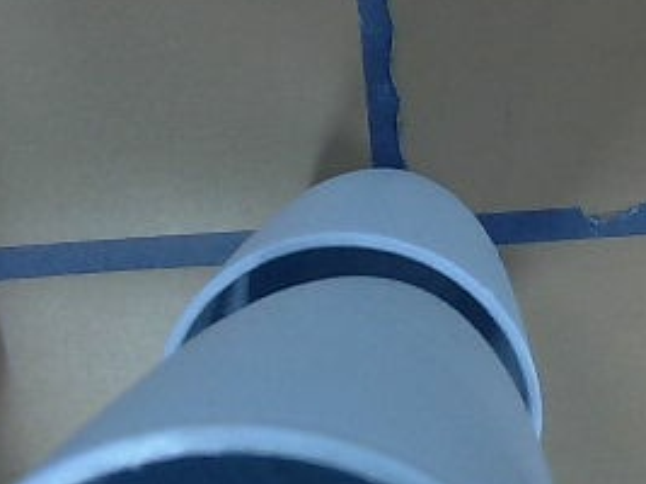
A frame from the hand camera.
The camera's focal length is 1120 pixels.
So how far away from us is the spot at x=352, y=160 in this picture?
Answer:
0.317m or so.
Depth estimate for the spot at x=325, y=344, please.
Answer:
0.163m or so.
Is the separation between the spot at x=637, y=30 and the camera under 0.2m? (yes/no)
Answer:
No
